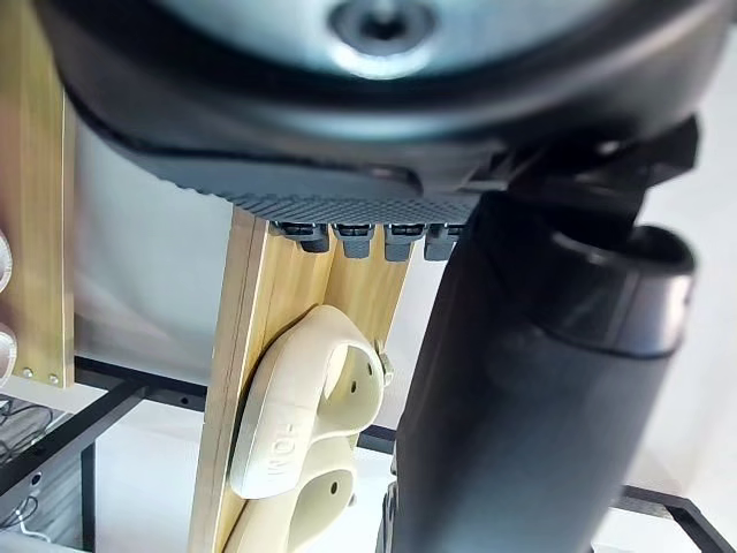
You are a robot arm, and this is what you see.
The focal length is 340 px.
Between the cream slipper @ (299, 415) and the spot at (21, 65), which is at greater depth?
the spot at (21, 65)
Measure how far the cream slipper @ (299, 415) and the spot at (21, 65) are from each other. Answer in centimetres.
39.3 cm
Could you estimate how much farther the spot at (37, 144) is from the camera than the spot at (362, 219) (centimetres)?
23.3 cm
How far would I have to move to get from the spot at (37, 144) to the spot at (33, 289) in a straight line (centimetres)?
15.0 cm
